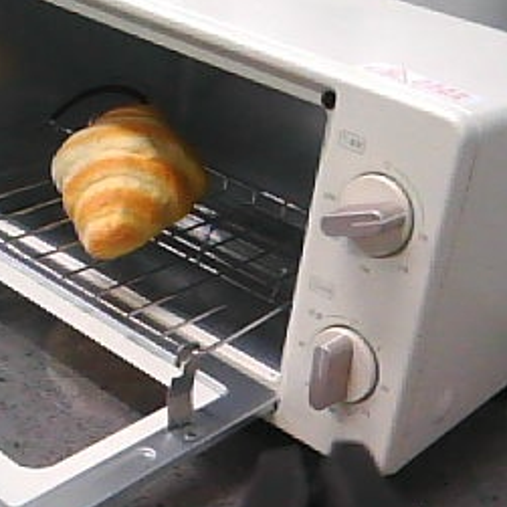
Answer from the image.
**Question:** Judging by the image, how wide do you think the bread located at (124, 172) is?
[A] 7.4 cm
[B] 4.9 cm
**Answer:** [A] 7.4 cm

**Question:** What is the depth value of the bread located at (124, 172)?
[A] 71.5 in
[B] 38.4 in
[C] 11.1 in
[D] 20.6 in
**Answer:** [D] 20.6 in

